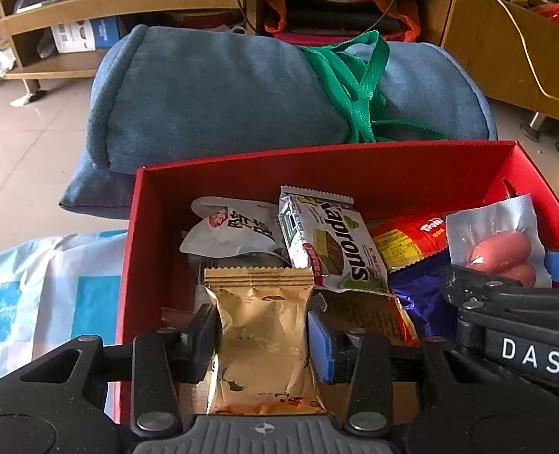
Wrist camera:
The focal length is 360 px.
Find an orange-red snack bag. Give the pixel, then the depth in cm. If it isn't there, say null. Answer: (404, 235), 23.7 cm
Give the pixel coordinates of the open red cardboard box. If it isn't there, say null. Answer: (313, 162)
What is the direct line distance between the purple foil wrapper @ (424, 297) and the spot at pixel (184, 215)? Answer in a sentence. If it isn't there, say null. Answer: The Euclidean distance from the purple foil wrapper @ (424, 297) to the spot at pixel (184, 215) measures 16.3 cm.
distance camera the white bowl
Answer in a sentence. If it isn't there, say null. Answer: null
Find the gold foil snack packet. Give the pixel, then the depth in cm. If it isn't there, say null. Answer: (260, 331), 14.4 cm
